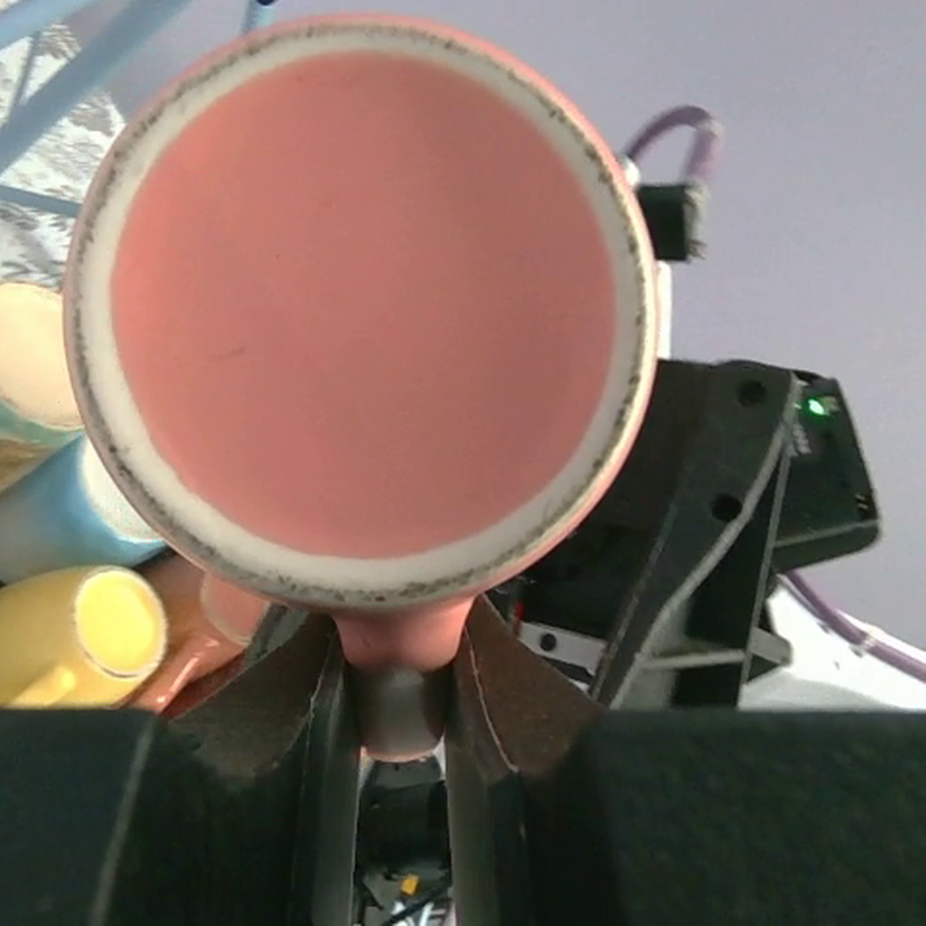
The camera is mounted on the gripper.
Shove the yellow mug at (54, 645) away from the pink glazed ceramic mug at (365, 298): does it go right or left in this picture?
left
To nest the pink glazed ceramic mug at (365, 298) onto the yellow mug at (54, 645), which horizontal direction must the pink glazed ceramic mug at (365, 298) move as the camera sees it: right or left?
left
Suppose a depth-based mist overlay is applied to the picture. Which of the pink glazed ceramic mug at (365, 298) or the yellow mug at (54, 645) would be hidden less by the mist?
the pink glazed ceramic mug
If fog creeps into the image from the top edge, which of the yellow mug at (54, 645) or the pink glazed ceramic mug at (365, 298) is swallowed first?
the pink glazed ceramic mug
